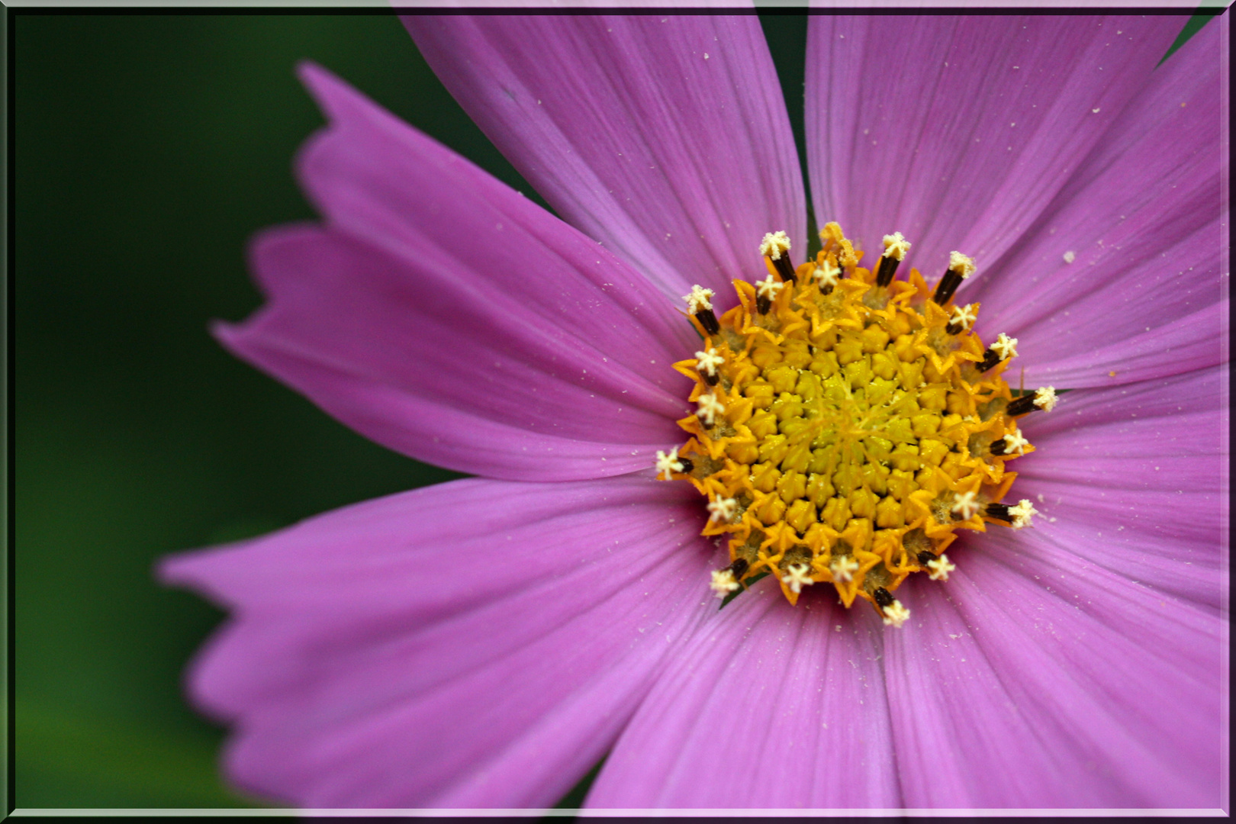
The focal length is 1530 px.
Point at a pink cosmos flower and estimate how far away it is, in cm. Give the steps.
Pixel: (591, 402)
Opposite edges: (161, 572), (1221, 327)
Size in the image = √((1221 - 161)² + (572 - 327)²) = 1088 px
Real size ≈ 3.7 cm
Depth = focal length × real size / size in the image = 1530 × 3.7 / 1088 = 5.2 cm
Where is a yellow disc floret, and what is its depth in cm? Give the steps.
Pixel: (847, 424)
Opposite edges: (835, 223), (847, 606)
Size in the image = √((847 - 835)² + (606 - 223)²) = 383 px
Real size ≈ 1.4 cm
Depth = focal length × real size / size in the image = 1530 × 1.4 / 383 = 5.6 cm
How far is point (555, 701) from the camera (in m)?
0.05
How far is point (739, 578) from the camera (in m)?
0.05
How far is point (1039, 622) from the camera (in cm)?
5.4
